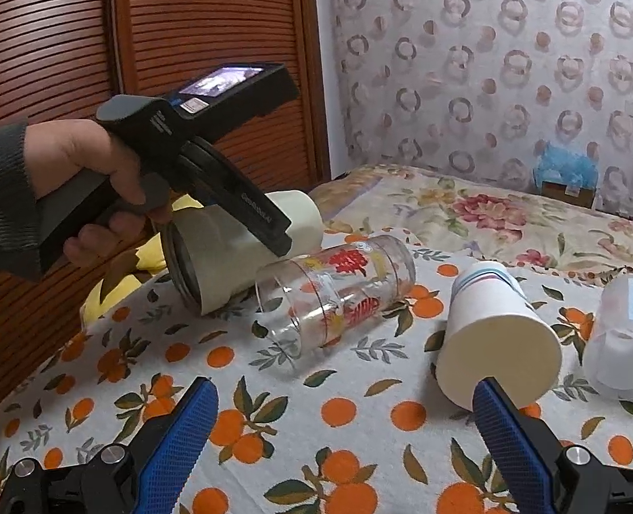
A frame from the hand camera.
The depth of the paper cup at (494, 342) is 152 mm.
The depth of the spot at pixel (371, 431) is 176 mm.
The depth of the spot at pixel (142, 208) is 202 mm.
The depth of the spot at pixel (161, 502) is 64 mm.
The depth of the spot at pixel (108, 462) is 63 mm.
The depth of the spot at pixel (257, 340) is 258 mm.
